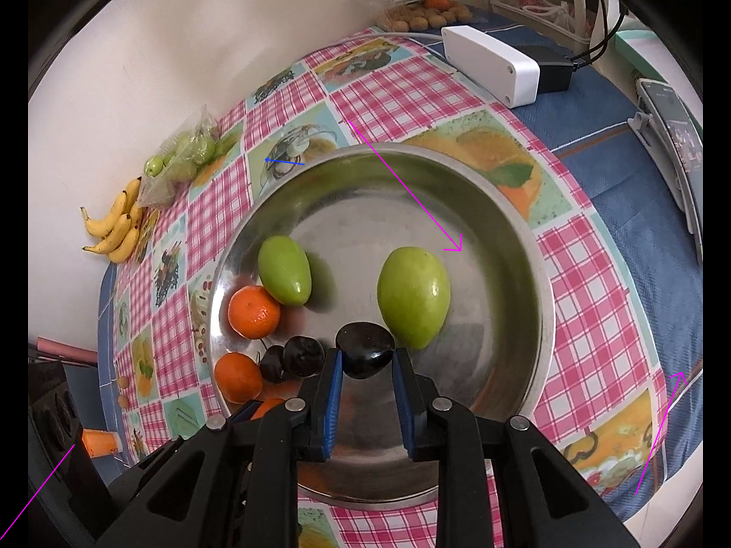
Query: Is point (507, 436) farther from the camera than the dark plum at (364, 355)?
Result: nope
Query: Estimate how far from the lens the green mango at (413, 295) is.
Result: Maybe 125 millimetres.
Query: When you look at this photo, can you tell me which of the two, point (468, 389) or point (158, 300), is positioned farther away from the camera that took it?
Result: Point (158, 300) is deeper.
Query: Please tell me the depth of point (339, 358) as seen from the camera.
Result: I'd say 114 millimetres.
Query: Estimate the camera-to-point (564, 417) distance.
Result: About 105 millimetres.
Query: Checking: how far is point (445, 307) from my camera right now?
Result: It's about 128 millimetres away.
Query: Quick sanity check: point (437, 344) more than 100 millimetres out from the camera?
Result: yep
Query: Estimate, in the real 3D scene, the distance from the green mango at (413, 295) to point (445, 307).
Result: Looks like 19 millimetres.
